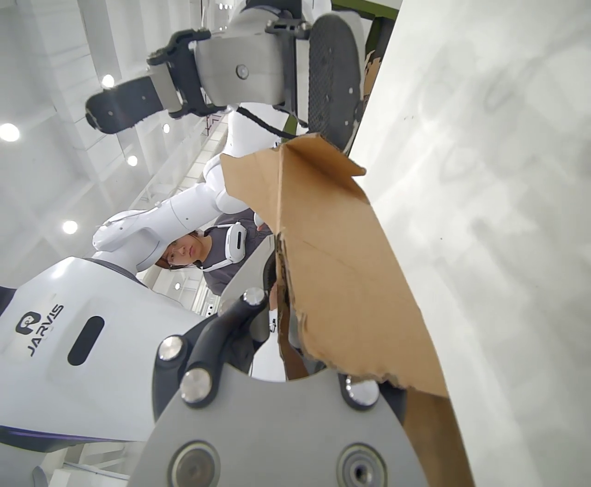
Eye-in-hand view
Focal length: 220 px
From where the picture was taken, the spot at pixel (88, 181) is about 4.0 m away.
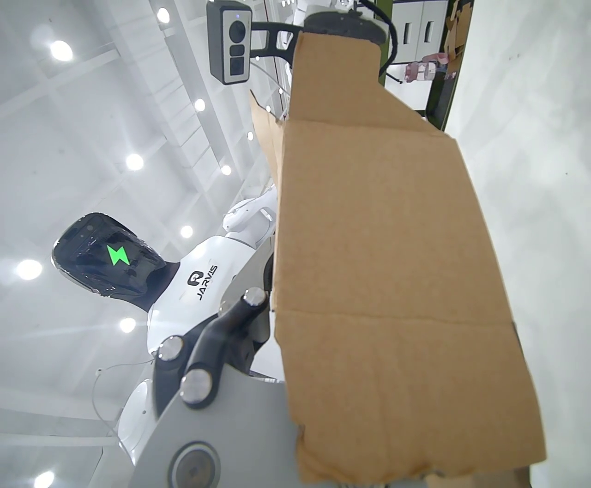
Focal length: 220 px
From where the picture was taken, the spot at pixel (190, 164) is about 4.8 m away.
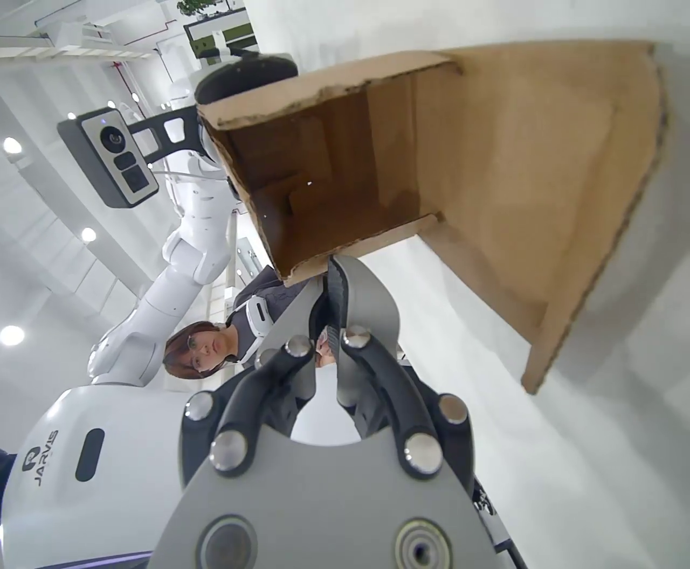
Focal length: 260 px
From where the picture was taken, the spot at pixel (399, 280) is about 0.2 m away.
